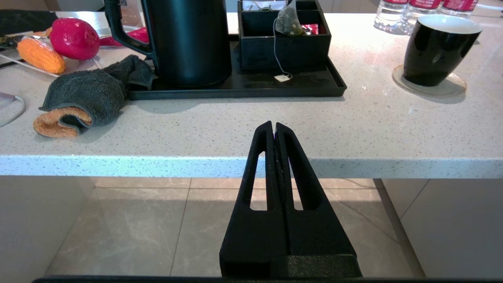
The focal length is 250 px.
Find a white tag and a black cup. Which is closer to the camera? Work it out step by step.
White tag: at (281, 77), depth ≈ 46.0 cm
Black cup: at (438, 49), depth ≈ 40.3 cm
Compare the depths: 40.3 < 46.0
Answer: black cup
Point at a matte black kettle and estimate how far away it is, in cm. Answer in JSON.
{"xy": [189, 41], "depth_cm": 38.5}
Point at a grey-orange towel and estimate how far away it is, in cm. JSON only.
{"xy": [85, 94], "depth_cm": 32.8}
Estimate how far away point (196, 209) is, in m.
1.24
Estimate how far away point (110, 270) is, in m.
1.06
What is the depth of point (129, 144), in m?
0.34
